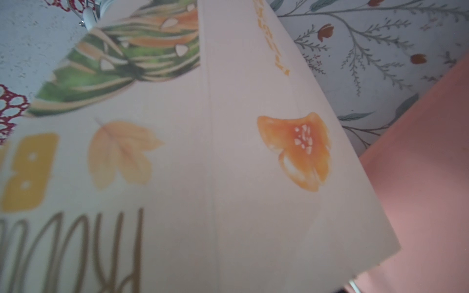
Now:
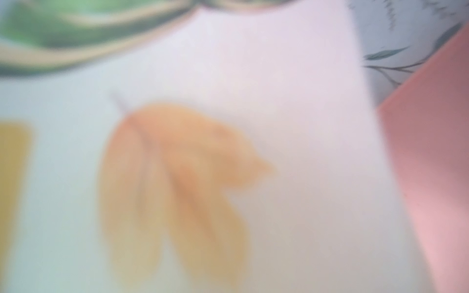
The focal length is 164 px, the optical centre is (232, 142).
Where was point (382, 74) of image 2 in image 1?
[354, 134]
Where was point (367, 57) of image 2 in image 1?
[340, 118]
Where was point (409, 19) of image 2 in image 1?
[371, 87]
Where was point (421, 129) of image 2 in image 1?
[391, 189]
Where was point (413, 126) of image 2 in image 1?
[384, 185]
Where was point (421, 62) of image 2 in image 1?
[385, 127]
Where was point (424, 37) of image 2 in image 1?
[386, 105]
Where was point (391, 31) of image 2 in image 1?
[358, 96]
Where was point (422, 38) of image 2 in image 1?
[385, 106]
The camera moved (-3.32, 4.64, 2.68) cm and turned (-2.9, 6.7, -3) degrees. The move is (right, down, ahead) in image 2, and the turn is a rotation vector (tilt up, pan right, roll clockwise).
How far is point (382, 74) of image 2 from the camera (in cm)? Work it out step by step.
Same point in image 1: (354, 134)
Lens distortion: small
Corrected for the turn = (354, 134) rotated by (2.9, -6.7, 3) degrees = (327, 132)
Disparity in y = 132 - 74 = 58 px
Pixels from centre = 132 - 142 = -10 px
Depth = (focal length * move down - pixels from centre * move ahead) / disparity = (164 * 4.64 - (-10) * 2.68) / 58 = (760.96 - (-26.8)) / 58 = 787.76 / 58 = 13.6 cm
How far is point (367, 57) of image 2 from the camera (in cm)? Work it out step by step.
Same point in image 1: (340, 118)
Lens distortion: small, but non-square pixels can throw off triangulation
Estimated depth ≈ 14.9 cm
